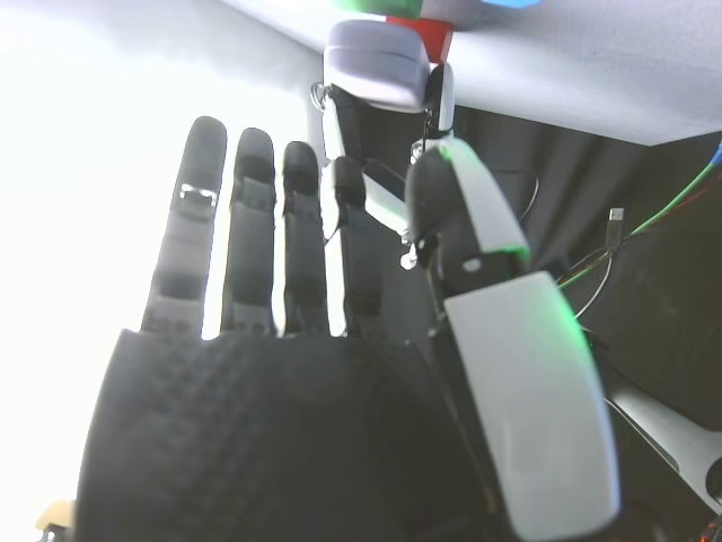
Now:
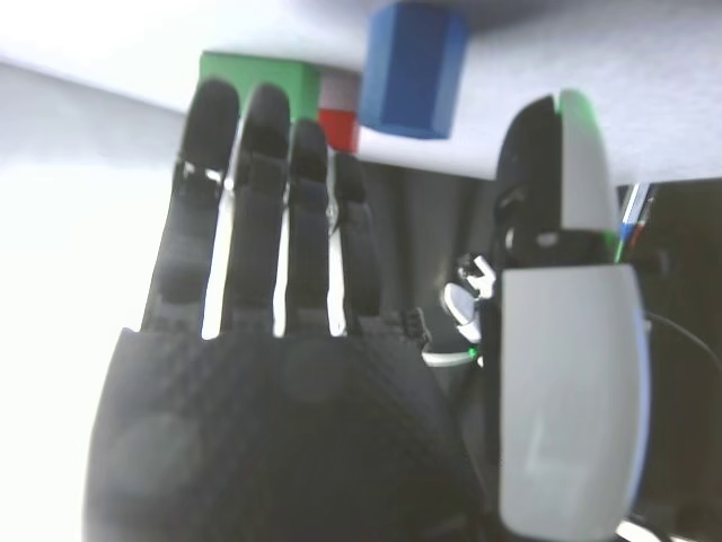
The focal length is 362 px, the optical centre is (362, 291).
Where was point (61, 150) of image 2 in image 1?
[156, 40]
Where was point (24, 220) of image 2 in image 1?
[121, 102]
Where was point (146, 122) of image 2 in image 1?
[230, 22]
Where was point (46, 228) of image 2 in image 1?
[139, 113]
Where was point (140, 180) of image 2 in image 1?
[221, 79]
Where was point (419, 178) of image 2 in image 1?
[485, 114]
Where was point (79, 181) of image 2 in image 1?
[169, 72]
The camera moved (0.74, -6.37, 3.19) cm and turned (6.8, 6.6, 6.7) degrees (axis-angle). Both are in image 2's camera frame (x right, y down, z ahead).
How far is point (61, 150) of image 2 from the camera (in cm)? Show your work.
Match in image 1: (156, 40)
Lens distortion: too large to triangulate
Depth: about 37.8 cm
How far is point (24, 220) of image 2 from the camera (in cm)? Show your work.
Match in image 1: (121, 102)
Lens distortion: too large to triangulate
Depth: about 36.5 cm
